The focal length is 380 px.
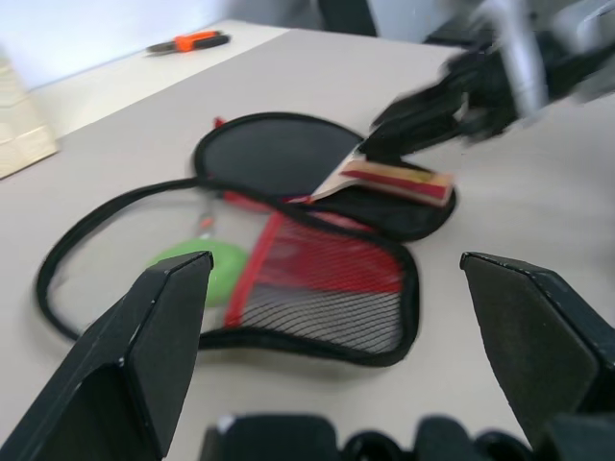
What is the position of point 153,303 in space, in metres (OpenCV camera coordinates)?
(-0.028, 0.013, 0.068)

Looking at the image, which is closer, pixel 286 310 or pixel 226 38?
pixel 286 310

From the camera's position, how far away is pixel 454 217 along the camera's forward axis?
31.5 centimetres

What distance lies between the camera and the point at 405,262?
0.274 meters

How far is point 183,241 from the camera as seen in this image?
0.300 metres

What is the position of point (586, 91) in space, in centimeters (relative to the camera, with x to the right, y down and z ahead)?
(17.2, -8.7, 22.7)

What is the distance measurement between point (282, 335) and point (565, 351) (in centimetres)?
17.1

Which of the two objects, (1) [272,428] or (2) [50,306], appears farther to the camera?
(2) [50,306]

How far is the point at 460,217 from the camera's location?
31.5 cm

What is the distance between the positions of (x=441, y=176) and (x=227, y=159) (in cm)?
21.0

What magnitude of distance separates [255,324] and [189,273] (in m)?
0.153

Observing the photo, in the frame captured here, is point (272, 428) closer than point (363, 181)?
Yes

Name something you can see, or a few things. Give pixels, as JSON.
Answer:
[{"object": "table tennis paddle", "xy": [274, 154]}]

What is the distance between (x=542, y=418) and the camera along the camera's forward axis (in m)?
0.070

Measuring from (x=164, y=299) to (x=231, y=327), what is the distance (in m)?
0.164

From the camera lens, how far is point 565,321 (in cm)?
6.5

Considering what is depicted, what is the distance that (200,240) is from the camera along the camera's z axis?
29.7cm

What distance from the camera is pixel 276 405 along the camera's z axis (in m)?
0.201
